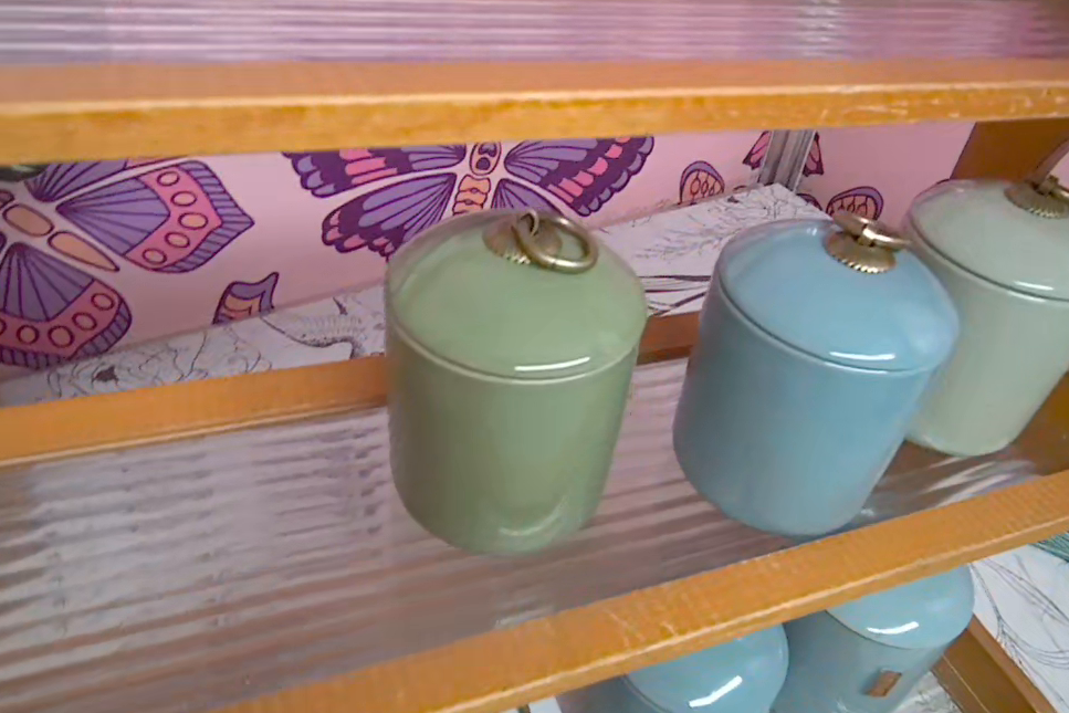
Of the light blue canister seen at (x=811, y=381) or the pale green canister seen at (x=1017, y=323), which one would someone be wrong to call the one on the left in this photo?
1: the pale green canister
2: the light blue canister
1: the pale green canister
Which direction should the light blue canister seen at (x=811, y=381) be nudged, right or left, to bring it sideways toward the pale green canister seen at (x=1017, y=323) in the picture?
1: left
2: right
2: right
